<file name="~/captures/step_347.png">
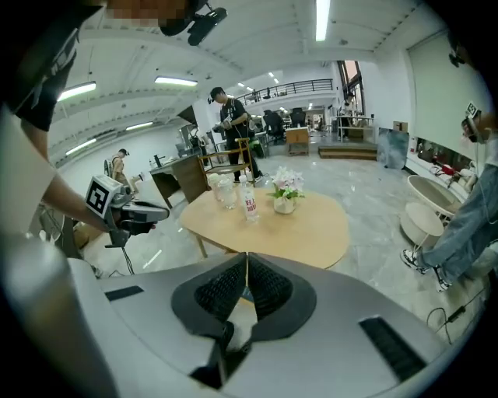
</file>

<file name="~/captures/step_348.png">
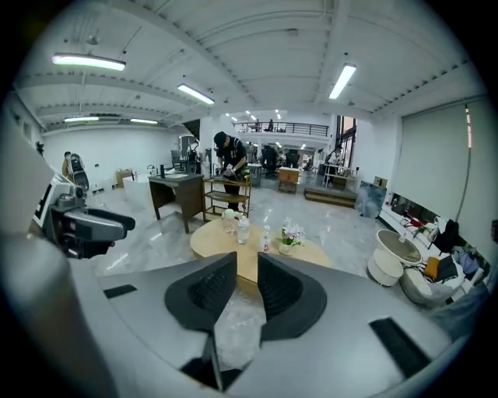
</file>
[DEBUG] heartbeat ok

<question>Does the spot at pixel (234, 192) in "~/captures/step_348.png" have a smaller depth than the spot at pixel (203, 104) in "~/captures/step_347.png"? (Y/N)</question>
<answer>Y</answer>
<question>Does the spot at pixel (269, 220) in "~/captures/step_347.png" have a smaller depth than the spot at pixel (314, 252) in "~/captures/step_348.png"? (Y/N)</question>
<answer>Y</answer>
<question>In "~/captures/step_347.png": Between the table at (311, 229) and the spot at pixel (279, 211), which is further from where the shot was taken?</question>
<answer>The spot at pixel (279, 211)</answer>
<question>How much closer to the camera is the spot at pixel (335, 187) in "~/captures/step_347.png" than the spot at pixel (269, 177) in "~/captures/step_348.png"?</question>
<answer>2.91 m</answer>
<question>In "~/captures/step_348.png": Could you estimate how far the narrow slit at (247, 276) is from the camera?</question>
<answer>0.55 m</answer>
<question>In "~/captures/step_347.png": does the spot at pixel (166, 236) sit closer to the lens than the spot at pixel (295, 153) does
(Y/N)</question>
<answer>Y</answer>
